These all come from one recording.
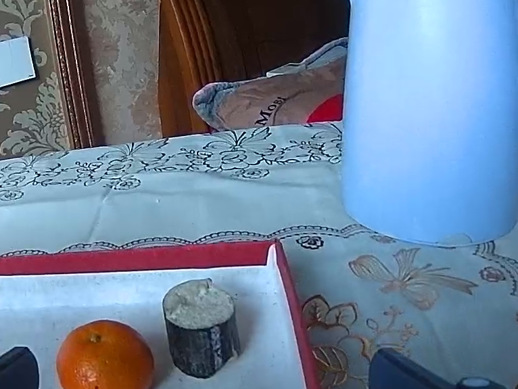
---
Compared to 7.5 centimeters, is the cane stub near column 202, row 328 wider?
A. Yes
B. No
B. No

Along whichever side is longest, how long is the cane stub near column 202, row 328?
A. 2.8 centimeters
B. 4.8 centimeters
B. 4.8 centimeters

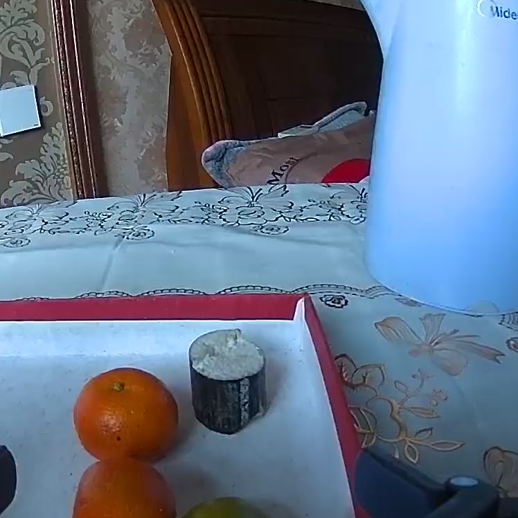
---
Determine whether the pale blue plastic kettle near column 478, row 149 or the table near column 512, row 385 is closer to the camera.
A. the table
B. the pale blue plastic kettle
A. the table

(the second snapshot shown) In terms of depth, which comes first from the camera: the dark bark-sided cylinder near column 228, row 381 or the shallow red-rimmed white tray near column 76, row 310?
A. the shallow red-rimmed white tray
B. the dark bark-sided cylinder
B. the dark bark-sided cylinder

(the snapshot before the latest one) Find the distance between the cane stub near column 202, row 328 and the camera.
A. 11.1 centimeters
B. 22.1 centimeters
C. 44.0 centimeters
B. 22.1 centimeters

